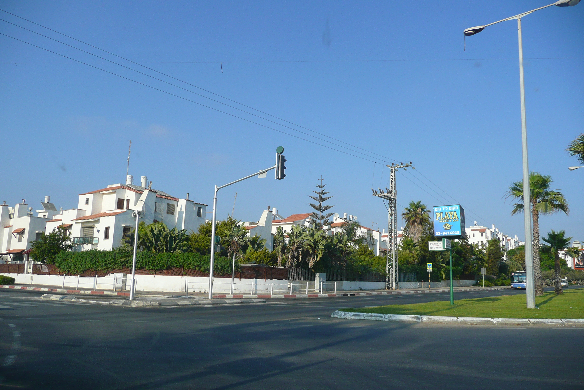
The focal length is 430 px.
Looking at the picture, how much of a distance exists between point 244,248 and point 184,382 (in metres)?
34.2

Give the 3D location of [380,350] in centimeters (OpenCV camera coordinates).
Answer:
(172, 300, 834)

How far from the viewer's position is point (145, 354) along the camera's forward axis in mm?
7422

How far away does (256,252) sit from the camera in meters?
39.4

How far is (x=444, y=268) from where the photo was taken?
5812 centimetres

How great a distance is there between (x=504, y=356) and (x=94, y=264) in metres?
37.6

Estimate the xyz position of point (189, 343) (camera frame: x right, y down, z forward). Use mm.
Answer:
(-2071, 2981, 8703)

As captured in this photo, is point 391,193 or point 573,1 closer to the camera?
point 573,1

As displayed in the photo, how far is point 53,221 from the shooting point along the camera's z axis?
5341 centimetres

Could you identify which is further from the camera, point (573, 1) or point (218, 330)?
point (573, 1)

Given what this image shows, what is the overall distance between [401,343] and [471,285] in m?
61.7

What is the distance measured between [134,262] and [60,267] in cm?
2339

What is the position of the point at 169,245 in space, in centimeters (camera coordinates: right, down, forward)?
(-993, 413, 3516)

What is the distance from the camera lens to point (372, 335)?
10.4 metres

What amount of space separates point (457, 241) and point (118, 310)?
5815cm

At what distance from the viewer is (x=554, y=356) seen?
768 cm

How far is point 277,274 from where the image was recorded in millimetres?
34031

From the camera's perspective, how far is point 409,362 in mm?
7180

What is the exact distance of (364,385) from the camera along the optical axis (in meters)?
5.68

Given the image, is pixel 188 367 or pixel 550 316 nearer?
pixel 188 367

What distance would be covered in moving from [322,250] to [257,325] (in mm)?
23247

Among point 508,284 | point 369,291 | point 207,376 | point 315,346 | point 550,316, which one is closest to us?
point 207,376

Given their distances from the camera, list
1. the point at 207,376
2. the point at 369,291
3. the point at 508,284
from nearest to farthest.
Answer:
1. the point at 207,376
2. the point at 369,291
3. the point at 508,284
